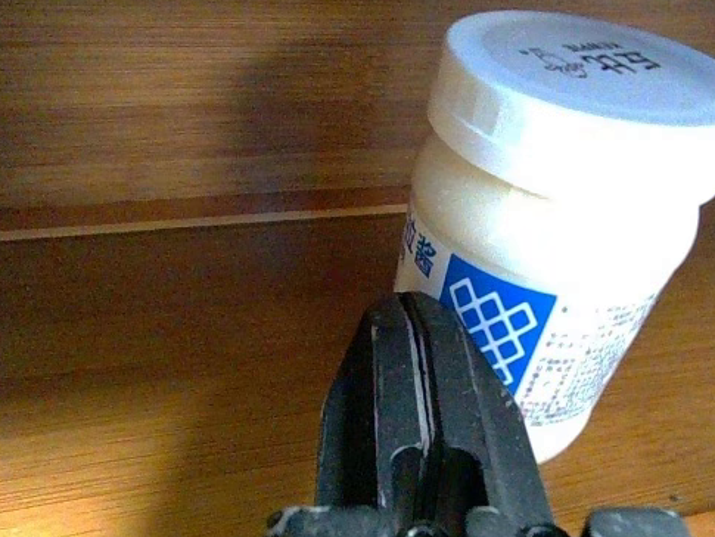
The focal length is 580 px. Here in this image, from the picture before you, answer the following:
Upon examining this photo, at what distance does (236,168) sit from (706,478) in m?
0.185

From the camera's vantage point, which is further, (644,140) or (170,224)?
(170,224)

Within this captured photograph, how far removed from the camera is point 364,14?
0.657 feet

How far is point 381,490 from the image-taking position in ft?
0.209

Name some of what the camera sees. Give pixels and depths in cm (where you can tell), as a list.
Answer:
- cabinet [146,312]
- white bottle [565,230]: 9.7 cm

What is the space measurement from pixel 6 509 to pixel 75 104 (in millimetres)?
132

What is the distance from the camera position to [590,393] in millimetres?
129

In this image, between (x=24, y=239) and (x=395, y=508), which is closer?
(x=395, y=508)

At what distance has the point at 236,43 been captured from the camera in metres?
0.198

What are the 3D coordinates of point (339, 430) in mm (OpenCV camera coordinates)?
(-2, 21, 75)

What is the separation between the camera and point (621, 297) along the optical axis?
104 mm

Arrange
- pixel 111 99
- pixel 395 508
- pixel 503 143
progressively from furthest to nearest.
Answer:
pixel 111 99 → pixel 503 143 → pixel 395 508

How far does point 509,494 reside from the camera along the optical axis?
65 millimetres

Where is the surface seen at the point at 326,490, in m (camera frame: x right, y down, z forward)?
(-0.004, 0.026, 0.067)

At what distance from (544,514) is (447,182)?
0.060 metres

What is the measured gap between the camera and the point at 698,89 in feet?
0.295

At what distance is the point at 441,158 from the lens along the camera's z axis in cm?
10.7
